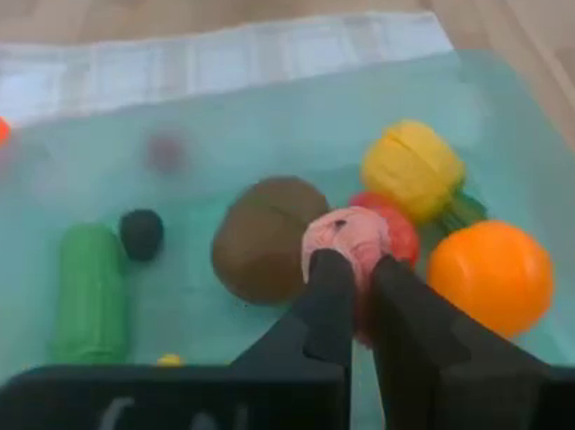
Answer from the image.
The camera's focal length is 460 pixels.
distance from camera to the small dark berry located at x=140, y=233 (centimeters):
23.8
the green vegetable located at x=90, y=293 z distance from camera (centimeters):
21.0
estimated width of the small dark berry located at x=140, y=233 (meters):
0.021
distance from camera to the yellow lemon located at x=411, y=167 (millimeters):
229
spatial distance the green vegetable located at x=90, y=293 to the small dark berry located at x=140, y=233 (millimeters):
41
